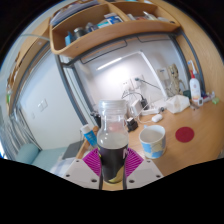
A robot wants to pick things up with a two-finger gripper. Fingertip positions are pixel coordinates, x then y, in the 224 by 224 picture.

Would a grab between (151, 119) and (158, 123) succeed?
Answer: Yes

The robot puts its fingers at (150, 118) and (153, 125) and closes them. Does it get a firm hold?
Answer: No

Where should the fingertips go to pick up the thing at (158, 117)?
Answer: [[152, 123], [162, 116]]

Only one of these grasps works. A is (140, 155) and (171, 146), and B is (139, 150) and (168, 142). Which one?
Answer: B

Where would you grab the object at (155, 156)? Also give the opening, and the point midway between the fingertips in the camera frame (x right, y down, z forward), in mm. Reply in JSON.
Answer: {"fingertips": [[139, 143], [166, 136]], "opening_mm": 90, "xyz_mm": [126, 89, 238]}

